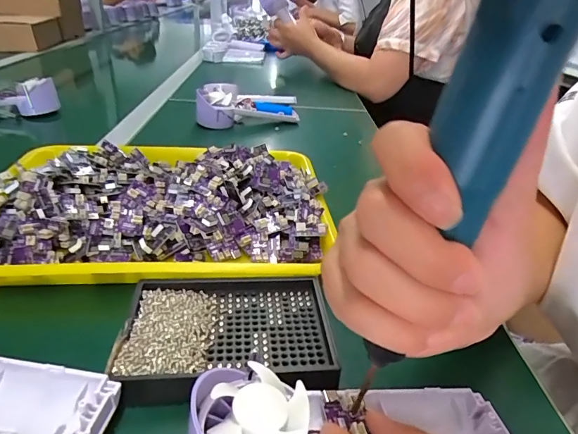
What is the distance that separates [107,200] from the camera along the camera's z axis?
1.218 ft

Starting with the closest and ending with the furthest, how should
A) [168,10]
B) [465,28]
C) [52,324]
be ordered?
[52,324]
[465,28]
[168,10]

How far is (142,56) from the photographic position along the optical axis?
6.761 ft

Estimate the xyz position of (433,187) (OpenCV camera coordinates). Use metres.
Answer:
(0.051, -0.010, 0.142)

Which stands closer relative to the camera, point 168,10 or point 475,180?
point 475,180

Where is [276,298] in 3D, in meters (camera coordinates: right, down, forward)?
(-0.010, 0.062, 0.309)

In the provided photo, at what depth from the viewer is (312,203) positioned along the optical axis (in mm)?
385

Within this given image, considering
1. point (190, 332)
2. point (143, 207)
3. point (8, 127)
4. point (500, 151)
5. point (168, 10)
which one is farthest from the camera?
point (168, 10)

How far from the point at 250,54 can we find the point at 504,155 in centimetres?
116.9

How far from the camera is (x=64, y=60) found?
1337 mm

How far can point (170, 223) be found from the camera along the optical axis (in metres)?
0.370

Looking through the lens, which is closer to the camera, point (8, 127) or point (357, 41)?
point (8, 127)

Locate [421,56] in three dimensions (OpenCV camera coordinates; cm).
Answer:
(28.7, -34.9, 87.5)

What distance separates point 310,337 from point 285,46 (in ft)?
3.035

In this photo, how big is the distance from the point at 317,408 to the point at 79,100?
181.3 cm

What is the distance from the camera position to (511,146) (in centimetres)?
14.2

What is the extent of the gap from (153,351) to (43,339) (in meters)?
0.112

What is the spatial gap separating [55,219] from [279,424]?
10.49 inches

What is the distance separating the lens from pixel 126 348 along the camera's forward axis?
0.251m

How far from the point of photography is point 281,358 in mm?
262

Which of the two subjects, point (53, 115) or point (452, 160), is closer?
point (452, 160)

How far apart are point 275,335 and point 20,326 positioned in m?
0.192

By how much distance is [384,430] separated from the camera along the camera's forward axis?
20.5 cm
